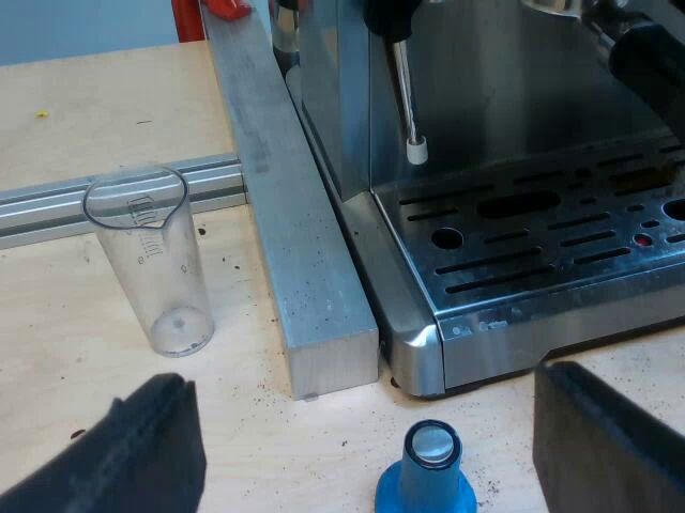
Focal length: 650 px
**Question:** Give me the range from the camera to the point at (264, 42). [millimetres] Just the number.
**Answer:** 568

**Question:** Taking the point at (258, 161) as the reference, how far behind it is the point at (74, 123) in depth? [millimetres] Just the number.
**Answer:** 118

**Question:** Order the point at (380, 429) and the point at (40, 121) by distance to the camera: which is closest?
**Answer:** point at (380, 429)

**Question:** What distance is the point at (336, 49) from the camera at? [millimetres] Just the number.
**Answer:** 362

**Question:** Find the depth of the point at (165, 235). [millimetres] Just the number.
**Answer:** 319

